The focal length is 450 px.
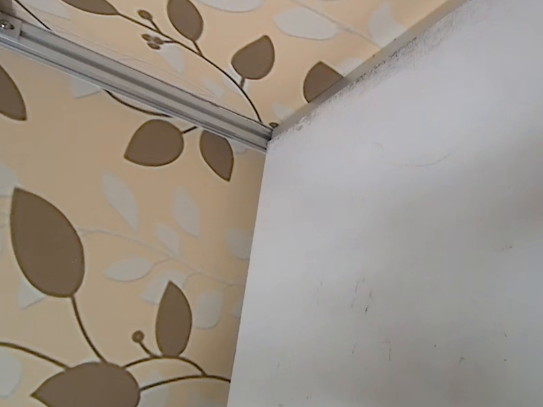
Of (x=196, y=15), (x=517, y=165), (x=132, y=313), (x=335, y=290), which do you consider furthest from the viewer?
(x=132, y=313)

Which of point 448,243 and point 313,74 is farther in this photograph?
point 313,74

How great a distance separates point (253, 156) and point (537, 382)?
0.657 meters

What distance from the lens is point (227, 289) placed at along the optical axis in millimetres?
787

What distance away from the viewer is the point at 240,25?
1.971 feet

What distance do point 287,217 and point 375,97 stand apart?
20.5cm

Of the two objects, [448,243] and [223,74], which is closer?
[448,243]

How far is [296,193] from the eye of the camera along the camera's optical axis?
0.645 metres

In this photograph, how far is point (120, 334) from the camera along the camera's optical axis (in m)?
0.699

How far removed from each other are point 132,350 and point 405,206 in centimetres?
48.4

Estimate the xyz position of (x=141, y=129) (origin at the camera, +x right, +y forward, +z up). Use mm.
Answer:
(-202, 776, 106)

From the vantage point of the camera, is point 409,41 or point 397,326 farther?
point 409,41

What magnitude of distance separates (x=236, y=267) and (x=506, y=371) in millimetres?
564

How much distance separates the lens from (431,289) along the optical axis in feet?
1.195

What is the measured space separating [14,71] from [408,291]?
628 mm

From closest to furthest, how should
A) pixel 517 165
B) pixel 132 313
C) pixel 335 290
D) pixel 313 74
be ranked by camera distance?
pixel 517 165 → pixel 335 290 → pixel 313 74 → pixel 132 313

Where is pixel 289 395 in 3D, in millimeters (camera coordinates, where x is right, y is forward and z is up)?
(24, 520, -216)

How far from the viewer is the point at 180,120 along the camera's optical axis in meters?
0.811

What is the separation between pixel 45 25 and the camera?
0.702 m

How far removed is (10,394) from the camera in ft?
2.055

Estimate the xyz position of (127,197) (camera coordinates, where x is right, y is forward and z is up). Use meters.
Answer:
(-0.218, 0.745, 0.004)

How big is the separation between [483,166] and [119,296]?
0.559 metres

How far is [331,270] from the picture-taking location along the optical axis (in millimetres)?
511
